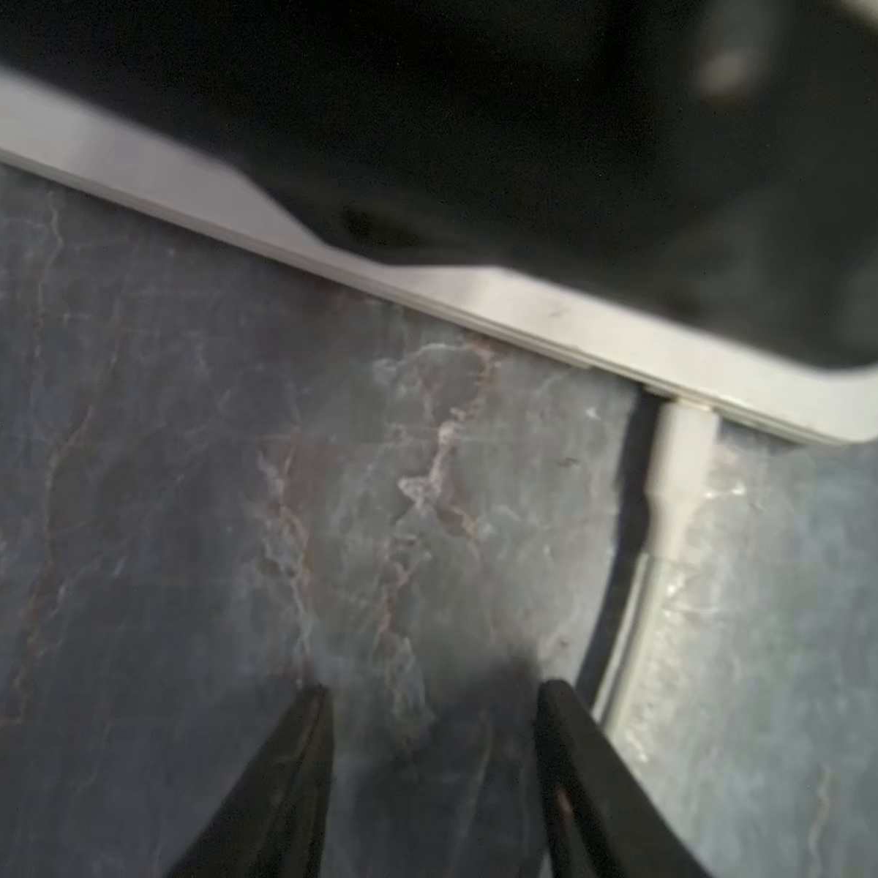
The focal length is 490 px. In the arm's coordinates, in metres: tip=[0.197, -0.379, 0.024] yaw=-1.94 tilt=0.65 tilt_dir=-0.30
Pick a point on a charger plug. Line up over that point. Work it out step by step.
Charger plug: at (683, 448)
Going straight down, the gripper lands at: (426, 701)
Offset right in the image ≈ 0.052 m
Offset up in the image ≈ 0.047 m
Image right, in the arm's axes = (cos(yaw), sin(yaw)) = (cos(-1.94), sin(-1.94)) = (-0.361, -0.933)
Image up, in the arm's axes = (-sin(yaw), cos(yaw)) = (0.933, -0.361)
Move = offset right × image right + offset up × image up = 0.052 × (-0.361, -0.933) + 0.047 × (0.933, -0.361) = (0.025, -0.065) m
Target = tip + move = (0.197, -0.379) + (0.025, -0.065) = (0.222, -0.444) m
Length of the move = √(0.025² + (-0.065)²) = 0.070 m
Already lined up (within 0.02 m)? 0.070 ≥ 0.02, so no
